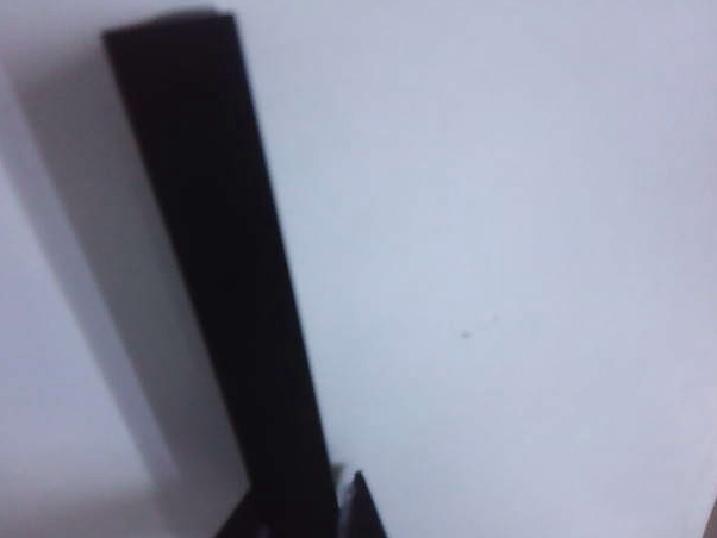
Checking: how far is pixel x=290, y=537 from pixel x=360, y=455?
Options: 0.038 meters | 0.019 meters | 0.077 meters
0.019 meters
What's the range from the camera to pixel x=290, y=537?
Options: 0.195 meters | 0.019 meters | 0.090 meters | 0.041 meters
0.090 meters
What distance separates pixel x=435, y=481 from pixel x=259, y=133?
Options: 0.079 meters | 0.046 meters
0.079 meters
